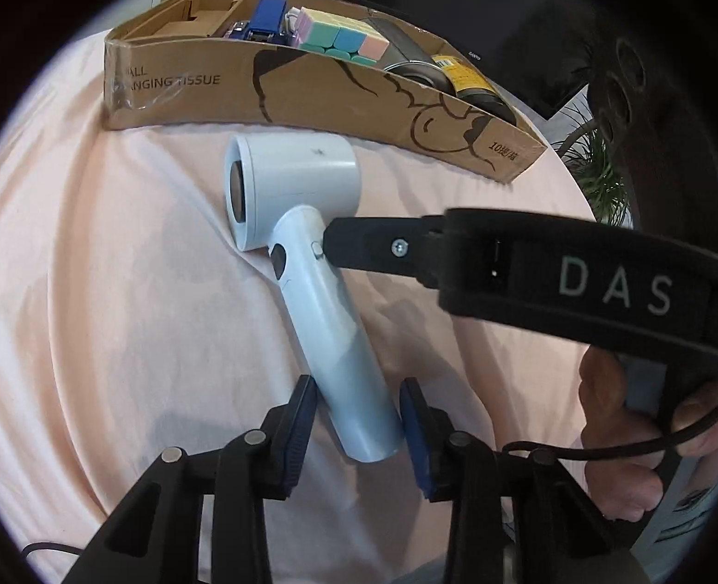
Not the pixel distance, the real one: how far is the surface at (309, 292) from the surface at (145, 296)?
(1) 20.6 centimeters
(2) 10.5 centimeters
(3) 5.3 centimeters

2

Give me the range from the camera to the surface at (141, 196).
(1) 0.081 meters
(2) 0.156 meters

2

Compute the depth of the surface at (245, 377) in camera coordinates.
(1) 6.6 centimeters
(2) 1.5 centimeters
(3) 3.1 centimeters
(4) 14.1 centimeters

4

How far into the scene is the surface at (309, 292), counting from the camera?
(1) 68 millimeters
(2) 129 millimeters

2

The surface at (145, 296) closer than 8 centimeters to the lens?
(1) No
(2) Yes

1

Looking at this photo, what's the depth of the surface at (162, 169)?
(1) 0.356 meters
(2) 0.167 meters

2

